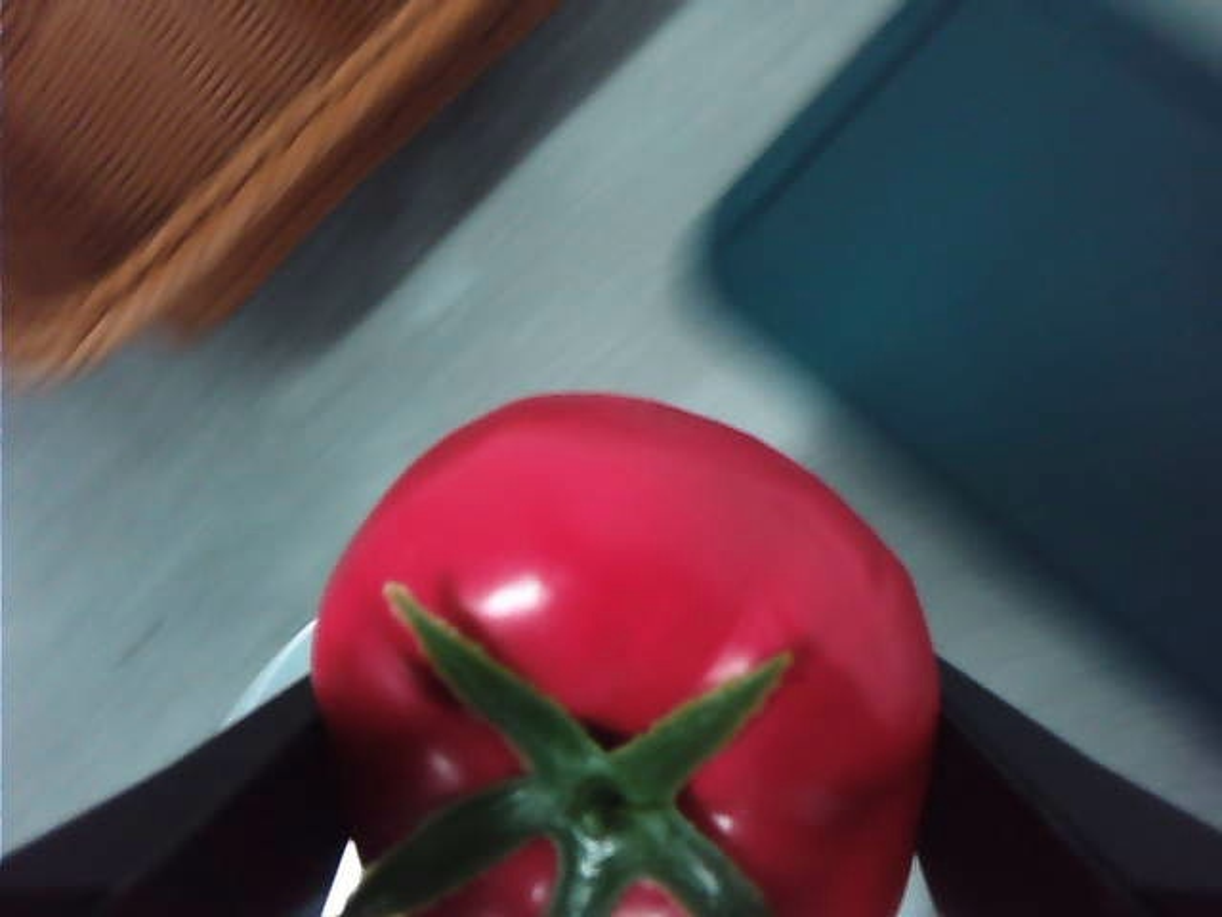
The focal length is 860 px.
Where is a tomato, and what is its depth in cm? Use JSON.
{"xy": [631, 553], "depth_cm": 8.4}
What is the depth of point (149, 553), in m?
0.27
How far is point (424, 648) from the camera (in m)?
0.08
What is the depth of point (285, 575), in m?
0.26
